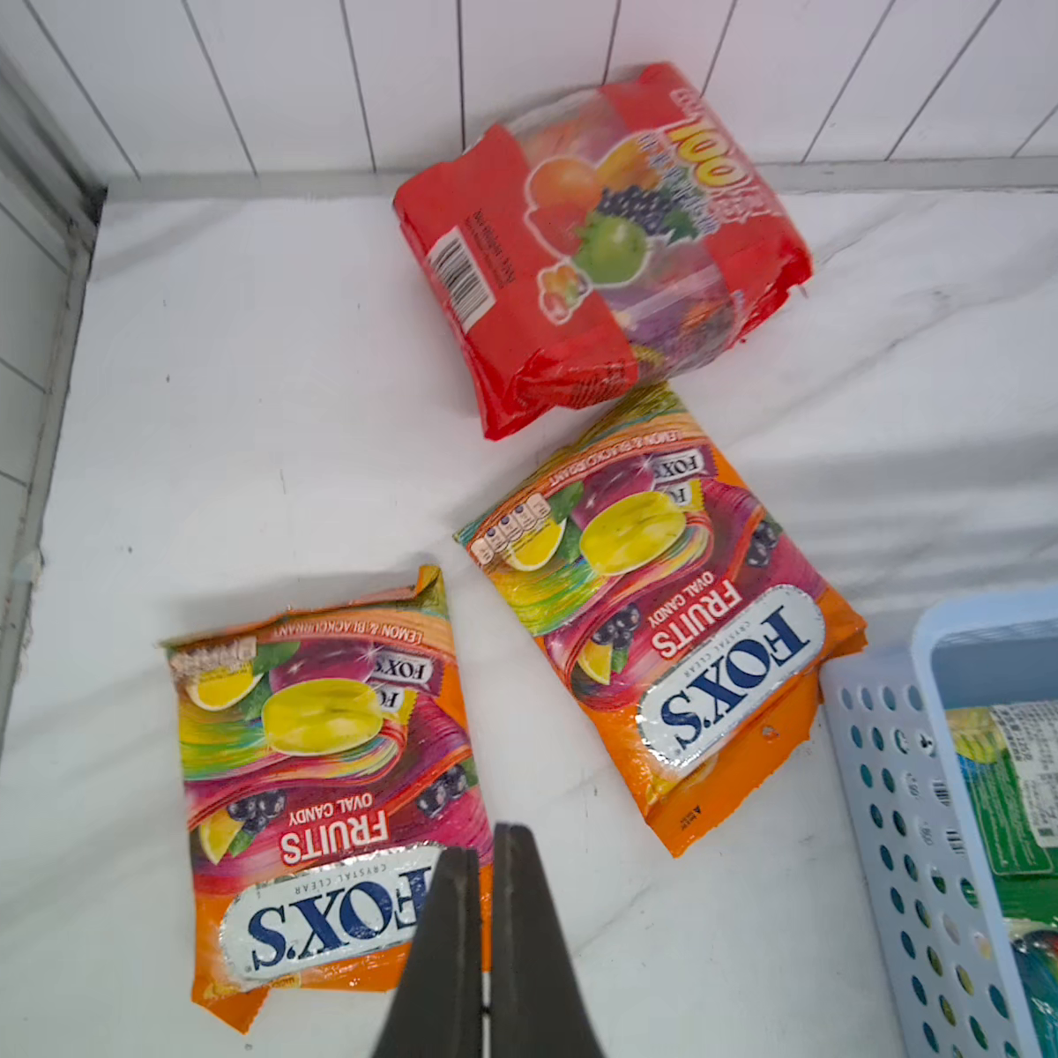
Let's figure out how wide the red bag is. Answer: about 5.9 in
Where along the depth axis is the red bag, counting from the camera? Answer: about 10.5 in
From the camera's point of view, is the basket or the marble farther away? Answer: the marble
